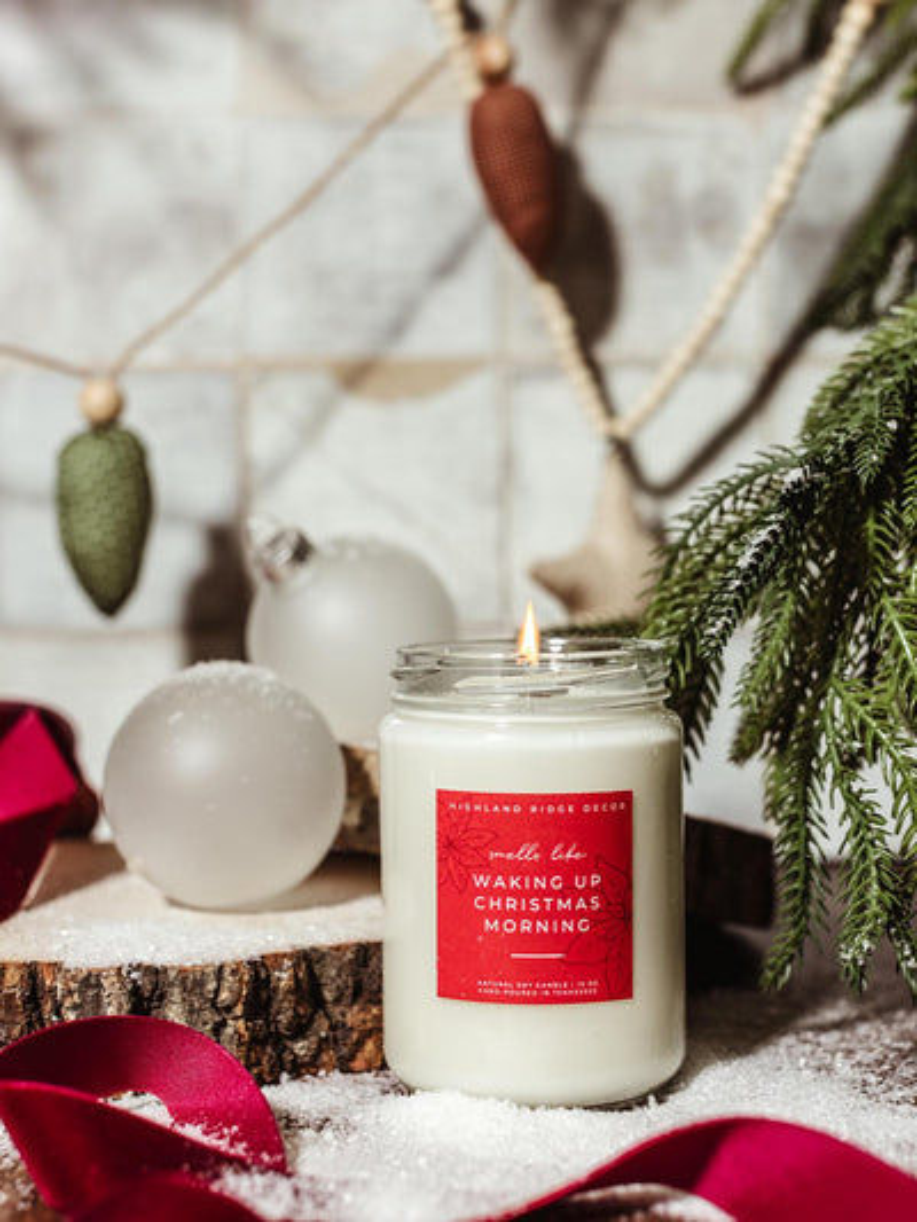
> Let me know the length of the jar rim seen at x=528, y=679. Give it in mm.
72 mm, roughly.
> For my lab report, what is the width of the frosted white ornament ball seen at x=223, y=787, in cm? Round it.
roughly 7 cm
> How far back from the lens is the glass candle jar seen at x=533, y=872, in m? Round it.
The depth is 0.56 m.
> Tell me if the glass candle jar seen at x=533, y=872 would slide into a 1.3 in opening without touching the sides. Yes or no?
No
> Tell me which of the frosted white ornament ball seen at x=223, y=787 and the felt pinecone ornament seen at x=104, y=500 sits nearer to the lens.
The frosted white ornament ball, I think.
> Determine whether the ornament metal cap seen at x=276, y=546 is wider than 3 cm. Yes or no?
No
